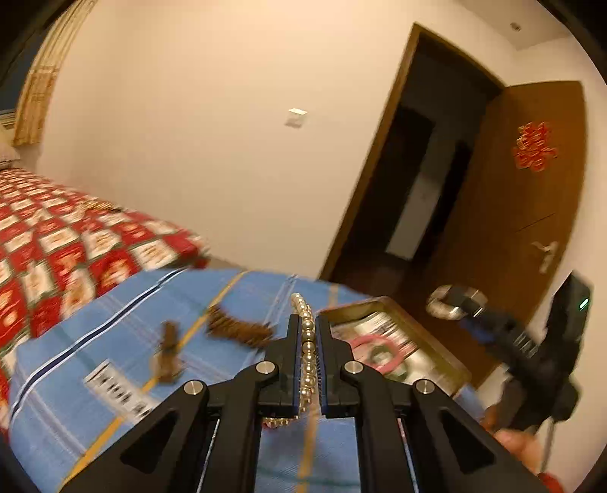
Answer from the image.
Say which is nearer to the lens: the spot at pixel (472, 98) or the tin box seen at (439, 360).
The tin box seen at (439, 360).
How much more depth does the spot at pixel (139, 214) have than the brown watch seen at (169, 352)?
31.9 cm.
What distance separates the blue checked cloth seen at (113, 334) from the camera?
17.4 cm.
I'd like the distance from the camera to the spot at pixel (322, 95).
105.4 cm.
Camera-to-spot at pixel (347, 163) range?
121.4 cm.
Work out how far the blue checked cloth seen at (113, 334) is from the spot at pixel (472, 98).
402.8 cm.
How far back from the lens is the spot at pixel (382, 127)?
111.7 cm.
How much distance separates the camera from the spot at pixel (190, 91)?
100.4 cm.
